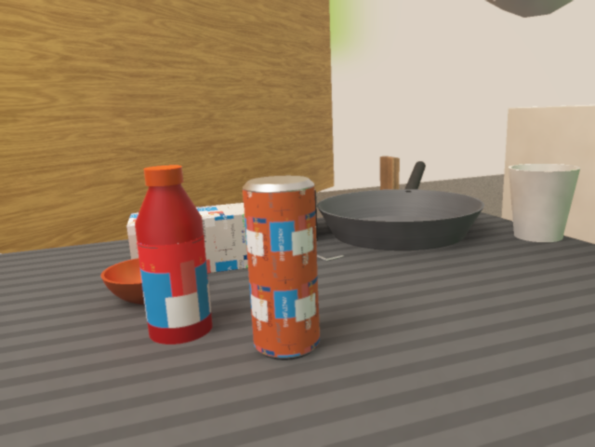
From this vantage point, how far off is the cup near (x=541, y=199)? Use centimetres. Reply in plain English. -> It's 59.7 cm away.
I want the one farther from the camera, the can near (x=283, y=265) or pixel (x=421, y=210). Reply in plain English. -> I think pixel (x=421, y=210).
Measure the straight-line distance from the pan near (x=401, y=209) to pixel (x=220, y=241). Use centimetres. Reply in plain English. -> Straight line: 36.0 cm.
